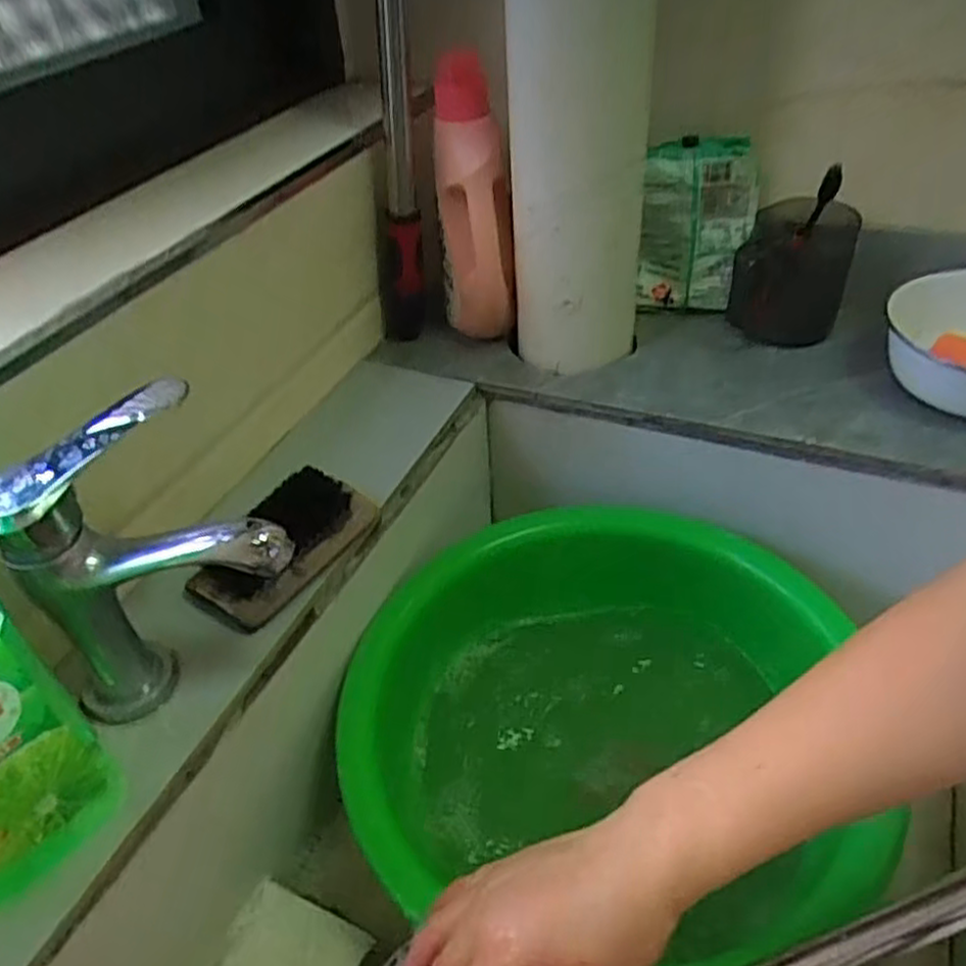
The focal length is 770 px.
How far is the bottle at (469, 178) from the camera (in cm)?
65.0
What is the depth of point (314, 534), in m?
0.505
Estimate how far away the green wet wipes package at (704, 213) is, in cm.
71.2
